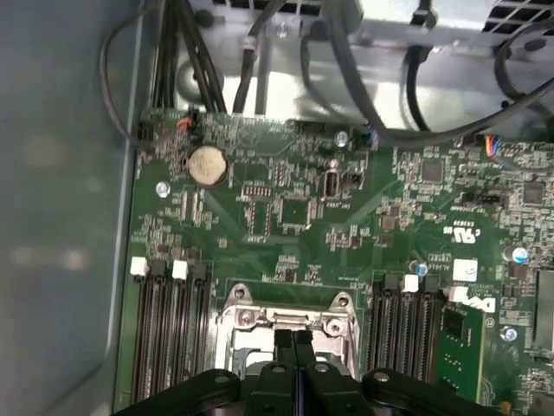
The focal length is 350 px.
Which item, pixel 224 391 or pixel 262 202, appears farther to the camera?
pixel 262 202

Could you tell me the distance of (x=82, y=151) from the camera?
13.9 cm

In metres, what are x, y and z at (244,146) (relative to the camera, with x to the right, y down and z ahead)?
(-0.017, -0.035, 0.188)

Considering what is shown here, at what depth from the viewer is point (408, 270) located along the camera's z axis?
0.19 m

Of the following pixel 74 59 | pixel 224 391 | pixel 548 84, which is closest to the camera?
pixel 224 391

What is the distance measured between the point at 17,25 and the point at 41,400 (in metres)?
0.13

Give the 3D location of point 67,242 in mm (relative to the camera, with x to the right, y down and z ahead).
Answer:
(-81, 12, 133)

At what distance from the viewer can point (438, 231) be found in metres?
0.19

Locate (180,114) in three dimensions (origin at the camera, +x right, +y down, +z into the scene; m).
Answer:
(-0.052, -0.053, 0.188)

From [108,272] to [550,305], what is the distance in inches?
9.07

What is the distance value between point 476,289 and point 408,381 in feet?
0.36

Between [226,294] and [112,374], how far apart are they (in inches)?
2.89

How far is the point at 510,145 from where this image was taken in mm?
190

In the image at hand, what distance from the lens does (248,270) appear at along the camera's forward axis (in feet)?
0.61

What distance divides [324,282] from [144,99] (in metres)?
0.14

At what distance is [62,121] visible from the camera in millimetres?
124

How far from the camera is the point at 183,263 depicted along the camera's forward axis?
0.17 m

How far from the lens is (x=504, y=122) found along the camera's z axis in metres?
0.20

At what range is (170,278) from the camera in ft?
0.58

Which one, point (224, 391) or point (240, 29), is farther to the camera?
point (240, 29)

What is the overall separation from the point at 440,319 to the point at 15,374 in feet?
0.60

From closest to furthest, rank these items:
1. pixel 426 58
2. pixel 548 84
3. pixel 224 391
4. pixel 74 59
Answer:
pixel 224 391 → pixel 74 59 → pixel 548 84 → pixel 426 58

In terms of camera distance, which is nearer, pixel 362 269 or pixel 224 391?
pixel 224 391
